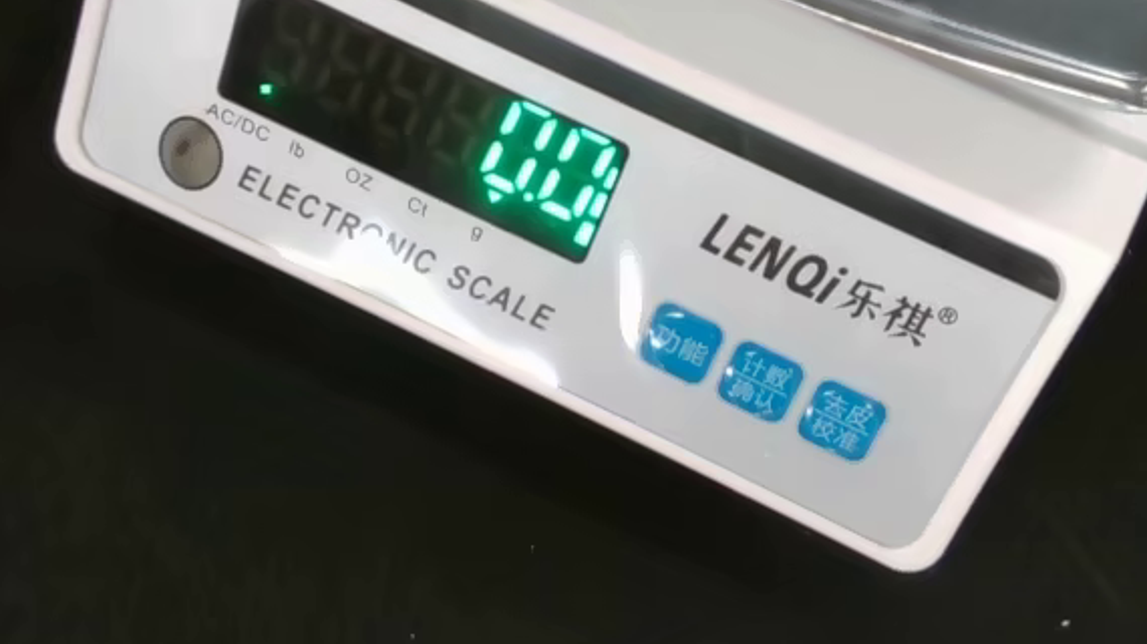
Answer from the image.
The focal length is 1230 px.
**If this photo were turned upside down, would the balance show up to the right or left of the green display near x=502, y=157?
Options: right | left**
left

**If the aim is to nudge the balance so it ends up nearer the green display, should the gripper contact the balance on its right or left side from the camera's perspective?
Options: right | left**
right

